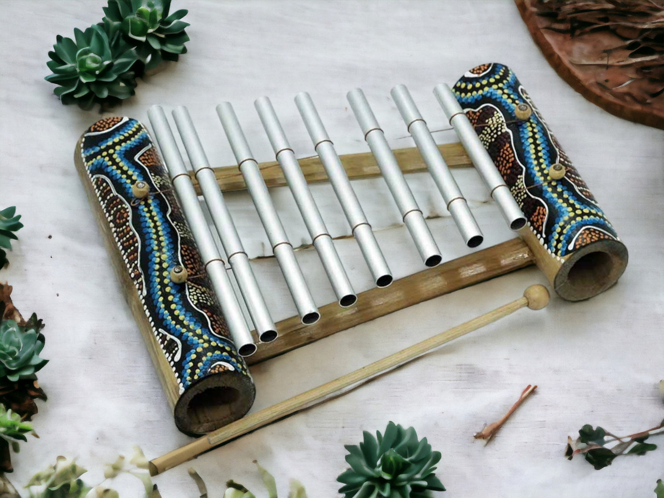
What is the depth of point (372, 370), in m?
0.739
